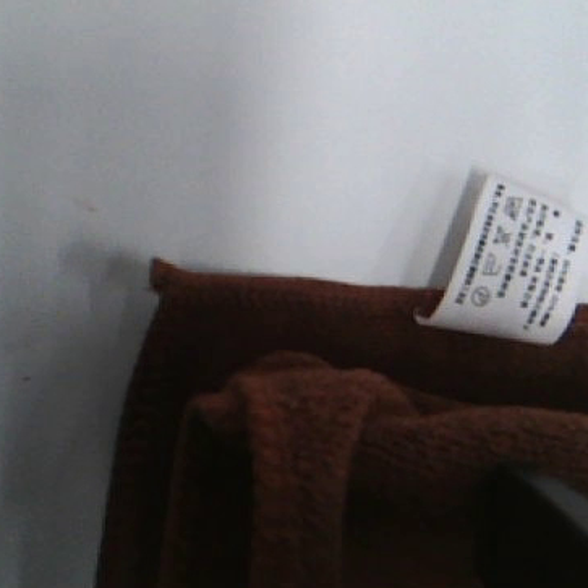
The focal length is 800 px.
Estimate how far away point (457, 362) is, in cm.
15.8
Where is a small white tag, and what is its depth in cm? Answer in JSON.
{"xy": [514, 285], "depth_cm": 15.8}
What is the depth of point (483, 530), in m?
0.123
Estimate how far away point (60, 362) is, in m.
0.139
